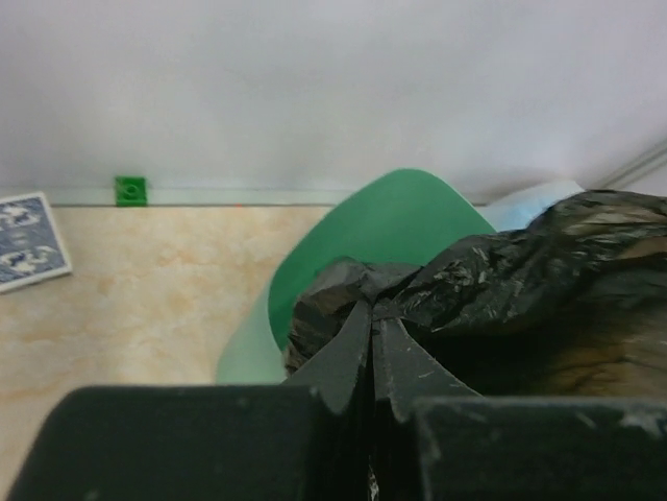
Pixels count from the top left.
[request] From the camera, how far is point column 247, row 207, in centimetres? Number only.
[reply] 58.4
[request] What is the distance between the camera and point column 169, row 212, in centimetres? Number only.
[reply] 54.1
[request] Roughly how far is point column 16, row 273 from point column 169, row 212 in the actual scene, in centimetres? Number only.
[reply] 15.8
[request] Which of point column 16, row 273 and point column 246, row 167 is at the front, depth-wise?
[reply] point column 16, row 273
